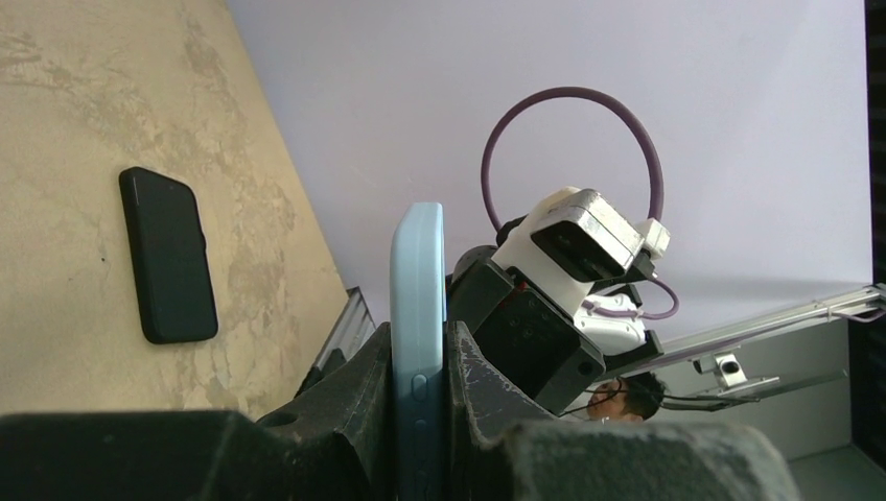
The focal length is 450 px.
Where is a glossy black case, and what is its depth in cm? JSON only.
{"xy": [167, 240], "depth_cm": 38.0}
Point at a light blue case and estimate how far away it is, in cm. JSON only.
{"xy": [416, 249], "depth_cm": 10.5}
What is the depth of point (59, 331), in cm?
27.9
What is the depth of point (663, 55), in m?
0.703
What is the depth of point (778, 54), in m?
0.698
